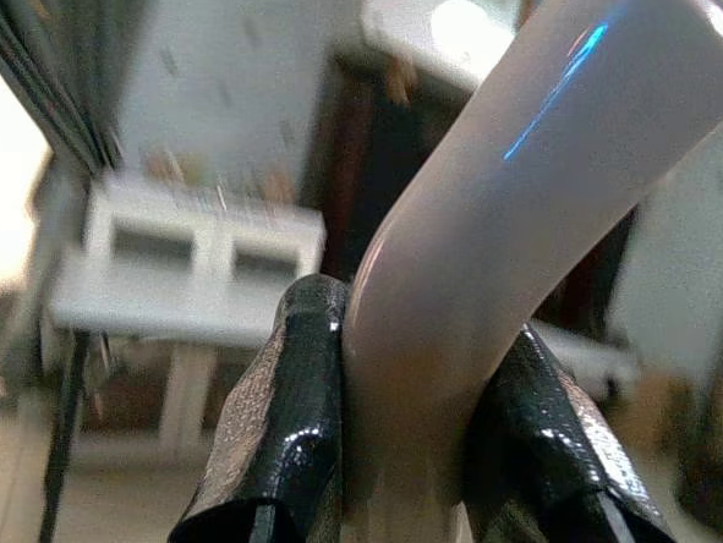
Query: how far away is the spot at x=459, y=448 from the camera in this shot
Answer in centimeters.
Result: 6.9 cm.
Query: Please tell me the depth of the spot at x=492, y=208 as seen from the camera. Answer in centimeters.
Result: 5.7 cm.
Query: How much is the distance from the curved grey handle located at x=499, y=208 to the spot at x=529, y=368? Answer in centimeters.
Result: 2.1 cm.
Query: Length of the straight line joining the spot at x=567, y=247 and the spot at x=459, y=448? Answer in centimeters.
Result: 3.1 cm.
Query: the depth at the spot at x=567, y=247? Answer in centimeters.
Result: 6.0 cm.
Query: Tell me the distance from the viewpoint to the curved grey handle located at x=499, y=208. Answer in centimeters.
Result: 5.7 cm.
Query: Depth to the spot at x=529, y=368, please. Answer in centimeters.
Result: 6.2 cm.
